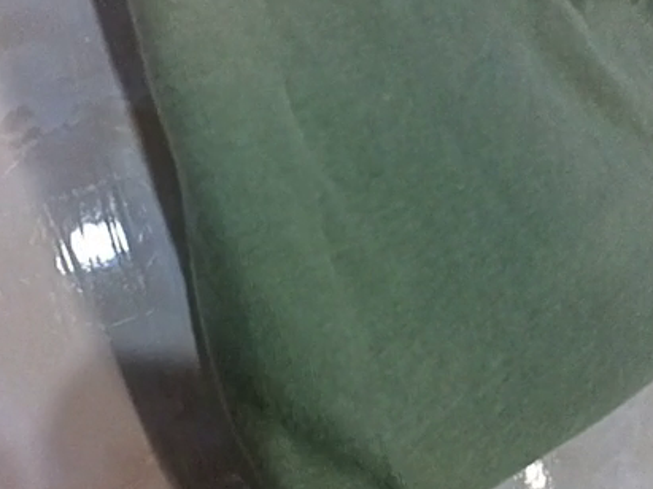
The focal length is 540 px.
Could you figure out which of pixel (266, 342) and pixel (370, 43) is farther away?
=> pixel (370, 43)
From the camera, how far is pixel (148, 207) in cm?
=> 9.8
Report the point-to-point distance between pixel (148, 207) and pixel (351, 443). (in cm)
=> 5.8
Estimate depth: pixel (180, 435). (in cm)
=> 9.3
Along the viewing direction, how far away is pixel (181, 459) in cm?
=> 9.2
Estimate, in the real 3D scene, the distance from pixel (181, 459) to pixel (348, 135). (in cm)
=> 7.2
